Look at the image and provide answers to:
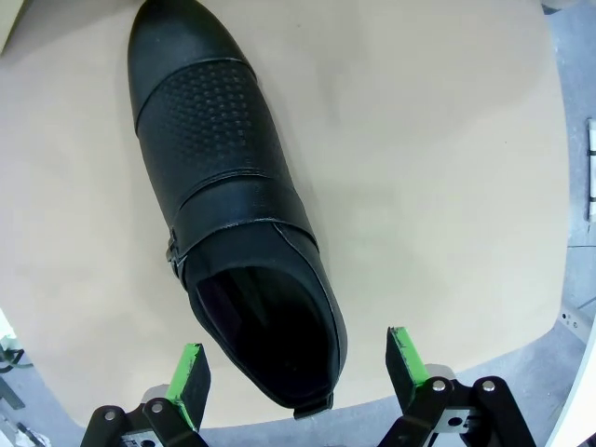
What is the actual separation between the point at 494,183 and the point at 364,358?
0.186 meters

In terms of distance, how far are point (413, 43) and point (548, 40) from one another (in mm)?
139

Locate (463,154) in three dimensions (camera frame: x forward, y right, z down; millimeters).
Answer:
(229, 126, -61)

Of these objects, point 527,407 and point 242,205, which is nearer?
point 242,205

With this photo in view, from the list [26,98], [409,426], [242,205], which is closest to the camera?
[409,426]

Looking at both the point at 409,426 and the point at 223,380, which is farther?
the point at 223,380

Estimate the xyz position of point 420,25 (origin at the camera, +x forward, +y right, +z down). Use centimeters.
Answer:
(19.8, 8.8, -14.9)

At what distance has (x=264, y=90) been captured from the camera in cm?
21.2

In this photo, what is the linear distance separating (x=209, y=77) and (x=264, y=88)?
0.056m

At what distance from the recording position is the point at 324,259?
0.252 m

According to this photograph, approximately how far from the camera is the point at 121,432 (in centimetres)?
8.0

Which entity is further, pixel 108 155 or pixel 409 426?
pixel 108 155

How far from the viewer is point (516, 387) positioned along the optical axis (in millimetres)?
1519

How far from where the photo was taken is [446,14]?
0.194 meters

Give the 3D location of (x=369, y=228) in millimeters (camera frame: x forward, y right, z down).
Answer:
(245, 53, -5)

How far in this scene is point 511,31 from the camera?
0.644 ft

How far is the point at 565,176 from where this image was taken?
23.6 centimetres

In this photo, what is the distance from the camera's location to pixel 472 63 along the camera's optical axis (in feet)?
0.678

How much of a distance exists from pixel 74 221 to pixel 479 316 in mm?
364

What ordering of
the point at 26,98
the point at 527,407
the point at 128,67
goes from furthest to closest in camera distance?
the point at 527,407
the point at 26,98
the point at 128,67

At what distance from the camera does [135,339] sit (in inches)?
10.75

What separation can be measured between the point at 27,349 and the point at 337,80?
0.416 m

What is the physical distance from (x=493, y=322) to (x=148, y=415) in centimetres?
30.5
